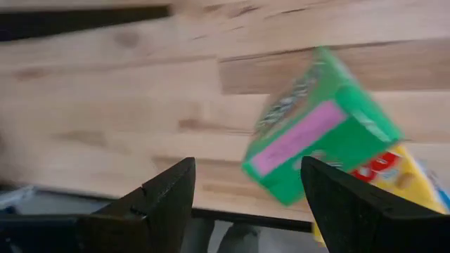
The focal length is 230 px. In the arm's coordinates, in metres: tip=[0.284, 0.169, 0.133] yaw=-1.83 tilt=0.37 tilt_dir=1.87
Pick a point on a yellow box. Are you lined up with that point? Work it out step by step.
Yellow box: at (394, 175)
Going straight down, the gripper lands at: (261, 137)
Gap right in the picture ≈ 0.083 m
Gap up in the picture ≈ -0.030 m
Picture right, in the arm's axes = (cos(yaw), sin(yaw)) = (cos(-1.83), sin(-1.83)) = (-0.256, -0.967)
Picture up, in the arm's axes = (-sin(yaw), cos(yaw)) = (0.967, -0.256)
Move = gap right × picture right + gap up × picture up = 0.083 × (-0.256, -0.967) + (-0.030) × (0.967, -0.256) = (-0.050, -0.073) m
New position = tip + move = (0.284, 0.169) + (-0.050, -0.073) = (0.234, 0.096) m
Length of the move = √((-0.050)² + (-0.073)²) = 0.088 m
Lined up (within 0.02 m)? 0.088 ≥ 0.02, so no
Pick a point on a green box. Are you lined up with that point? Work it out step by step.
Green box: at (320, 126)
Going straight down, the gripper lands at: (261, 137)
Gap right in the picture ≈ 0.027 m
Gap up in the picture ≈ 0.018 m
Picture right, in the arm's axes = (cos(yaw), sin(yaw)) = (cos(-1.83), sin(-1.83)) = (-0.256, -0.967)
Picture up, in the arm's axes = (-sin(yaw), cos(yaw)) = (0.967, -0.256)
Move = gap right × picture right + gap up × picture up = 0.027 × (-0.256, -0.967) + 0.018 × (0.967, -0.256) = (0.010, -0.031) m
New position = tip + move = (0.284, 0.169) + (0.010, -0.031) = (0.294, 0.138) m
Length of the move = √(0.010² + (-0.031)²) = 0.033 m
Lined up (within 0.02 m)? 0.033 ≥ 0.02, so no
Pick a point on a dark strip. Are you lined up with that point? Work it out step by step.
Dark strip: at (77, 20)
Going straight down, the gripper lands at: (261, 137)
Gap right in the picture ≈ -0.234 m
Gap up in the picture ≈ 0.041 m
Picture right, in the arm's axes = (cos(yaw), sin(yaw)) = (cos(-1.83), sin(-1.83)) = (-0.256, -0.967)
Picture up, in the arm's axes = (-sin(yaw), cos(yaw)) = (0.967, -0.256)
Move = gap right × picture right + gap up × picture up = -0.234 × (-0.256, -0.967) + 0.041 × (0.967, -0.256) = (0.100, 0.216) m
New position = tip + move = (0.284, 0.169) + (0.100, 0.216) = (0.384, 0.385) m
Length of the move = √(0.100² + 0.216²) = 0.238 m
Lined up (within 0.02 m)? 0.238 ≥ 0.02, so no
